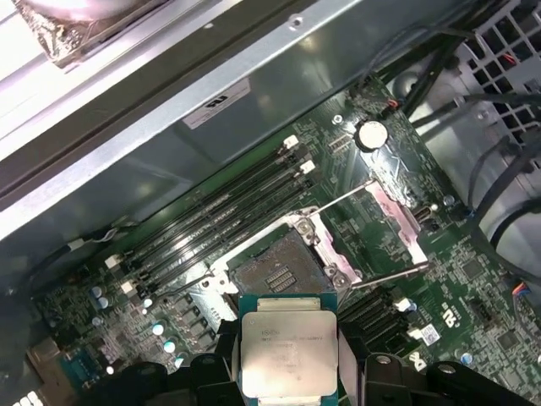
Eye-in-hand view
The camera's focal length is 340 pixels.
* **the open socket seen at 283,272 depth (from camera):** 243 millimetres
* **lens-to-cpu seen at 287,352 distance:** 144 millimetres
* **distance camera to the spot at pixel 466,41:** 240 millimetres
* **the spot at pixel 521,30 distance from lens:** 199 millimetres
* **closer one (the spot at pixel 173,135, the spot at pixel 325,164):** the spot at pixel 173,135
